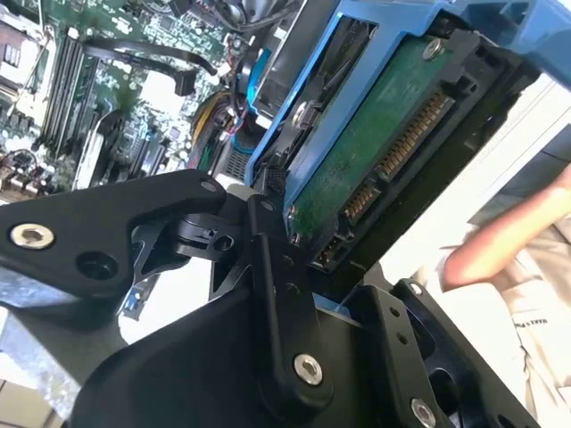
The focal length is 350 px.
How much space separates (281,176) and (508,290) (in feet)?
2.304

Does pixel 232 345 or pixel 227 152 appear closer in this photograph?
pixel 232 345

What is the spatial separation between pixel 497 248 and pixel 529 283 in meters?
0.105

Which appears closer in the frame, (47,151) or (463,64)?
(463,64)

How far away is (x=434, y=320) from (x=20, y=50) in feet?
1.535

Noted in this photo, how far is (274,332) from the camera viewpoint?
0.068 m

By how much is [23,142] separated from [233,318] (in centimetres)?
47.3

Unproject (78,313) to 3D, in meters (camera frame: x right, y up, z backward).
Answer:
(-0.036, -0.018, -0.062)

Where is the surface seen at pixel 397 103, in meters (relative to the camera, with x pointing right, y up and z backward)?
(0.031, 0.030, -0.096)

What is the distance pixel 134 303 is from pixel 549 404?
685mm

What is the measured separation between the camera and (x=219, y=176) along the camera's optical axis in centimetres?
29.6

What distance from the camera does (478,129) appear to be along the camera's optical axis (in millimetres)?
82

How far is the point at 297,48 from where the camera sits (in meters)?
0.262

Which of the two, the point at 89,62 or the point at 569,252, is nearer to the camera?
the point at 89,62

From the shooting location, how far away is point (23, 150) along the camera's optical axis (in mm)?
425

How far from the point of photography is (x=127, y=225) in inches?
3.03

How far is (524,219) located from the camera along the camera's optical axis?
23.77 inches

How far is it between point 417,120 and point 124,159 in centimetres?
42.5

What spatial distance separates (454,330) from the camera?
10.2 cm

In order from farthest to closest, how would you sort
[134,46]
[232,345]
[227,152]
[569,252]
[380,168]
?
[569,252], [227,152], [134,46], [380,168], [232,345]

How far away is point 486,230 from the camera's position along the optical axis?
0.644 m

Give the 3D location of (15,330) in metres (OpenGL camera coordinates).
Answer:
(-0.046, -0.020, -0.060)

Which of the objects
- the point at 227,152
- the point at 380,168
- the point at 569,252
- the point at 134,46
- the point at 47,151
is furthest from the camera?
the point at 569,252
